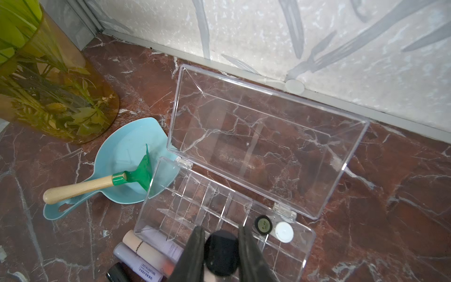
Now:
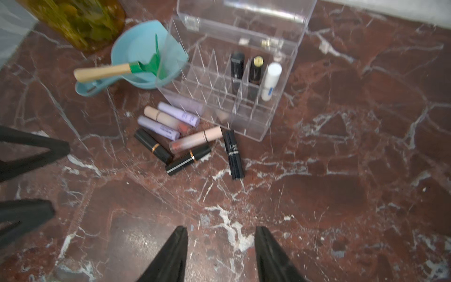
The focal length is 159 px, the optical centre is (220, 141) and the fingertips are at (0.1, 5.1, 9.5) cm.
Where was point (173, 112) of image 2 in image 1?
[158, 244]
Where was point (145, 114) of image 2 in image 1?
[123, 242]
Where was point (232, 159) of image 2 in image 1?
out of view
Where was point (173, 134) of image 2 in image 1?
[154, 280]
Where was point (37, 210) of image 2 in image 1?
out of view
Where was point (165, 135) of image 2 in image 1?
[144, 278]
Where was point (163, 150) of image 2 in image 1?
out of view
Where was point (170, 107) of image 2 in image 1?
[156, 235]
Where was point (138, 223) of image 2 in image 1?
out of view
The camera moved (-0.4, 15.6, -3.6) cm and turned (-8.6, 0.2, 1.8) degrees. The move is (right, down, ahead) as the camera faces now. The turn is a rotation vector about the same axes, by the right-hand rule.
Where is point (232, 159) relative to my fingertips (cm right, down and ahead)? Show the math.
Same point in image 1: out of view, so can't triangulate
Depth ≈ 25.2 cm
Right of the camera ≈ 2.0 cm
Down from the camera ≈ 2.6 cm
From the fingertips = (right, down, depth) - fingertips = (2.0, 2.6, 25.2) - (0.1, 5.1, 9.5) = (1.9, -2.5, 15.7) cm
Between the fingers? no
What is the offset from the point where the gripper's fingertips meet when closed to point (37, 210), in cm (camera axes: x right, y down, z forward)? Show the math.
Same point in image 1: out of view, so can't triangulate
Depth ≈ 11.4 cm
Right of the camera ≈ -13.1 cm
Down from the camera ≈ 4.6 cm
From the fingertips = (right, down, depth) - fingertips = (-13.1, 4.6, 11.4) - (0.1, 5.1, 9.5) = (-13.2, -0.5, 1.9) cm
Between the fingers? no
